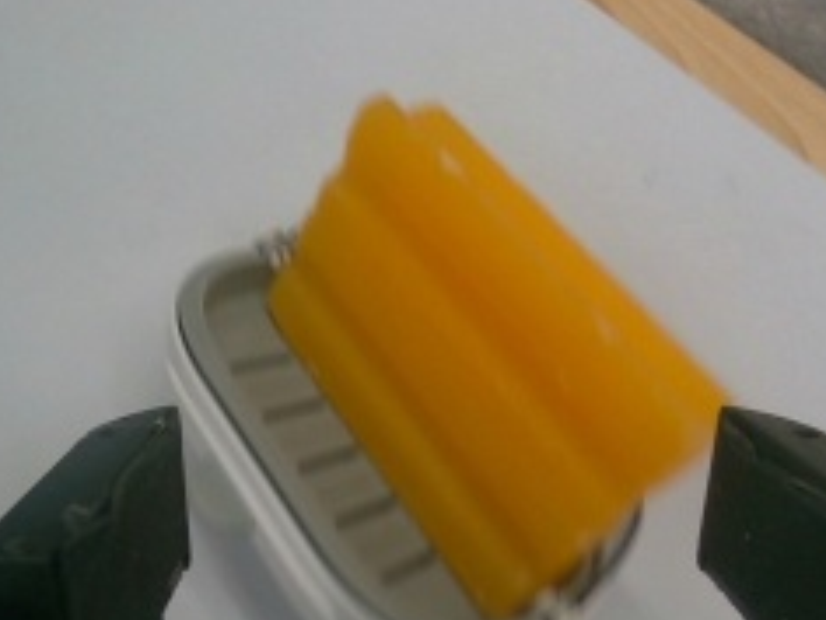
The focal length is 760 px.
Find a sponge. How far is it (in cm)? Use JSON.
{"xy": [523, 401], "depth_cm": 16.9}
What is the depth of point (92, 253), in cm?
26.4
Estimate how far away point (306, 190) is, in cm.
27.6
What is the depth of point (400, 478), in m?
0.185
